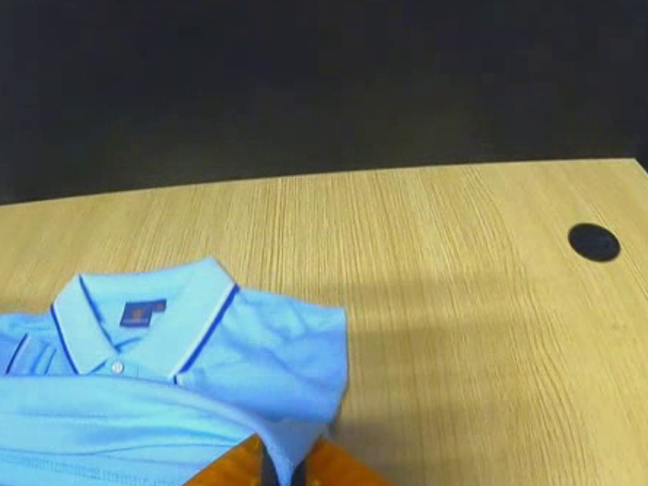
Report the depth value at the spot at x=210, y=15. 0.323 m
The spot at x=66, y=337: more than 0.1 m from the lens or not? Yes
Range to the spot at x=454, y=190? 0.450 m
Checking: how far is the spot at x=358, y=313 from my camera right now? 0.348 m
